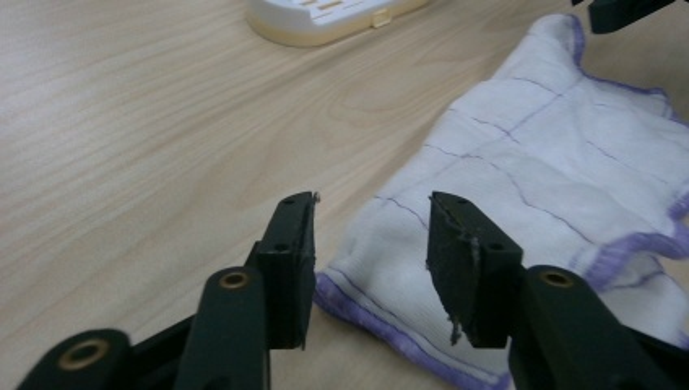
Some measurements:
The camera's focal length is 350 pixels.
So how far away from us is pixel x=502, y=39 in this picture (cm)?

27.4

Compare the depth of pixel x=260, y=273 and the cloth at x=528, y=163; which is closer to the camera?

pixel x=260, y=273

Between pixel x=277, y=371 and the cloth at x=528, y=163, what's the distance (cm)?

14.3

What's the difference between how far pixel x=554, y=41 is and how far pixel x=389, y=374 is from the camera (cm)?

9.4

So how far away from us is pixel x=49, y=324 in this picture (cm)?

11.7

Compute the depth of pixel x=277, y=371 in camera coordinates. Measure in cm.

12.0

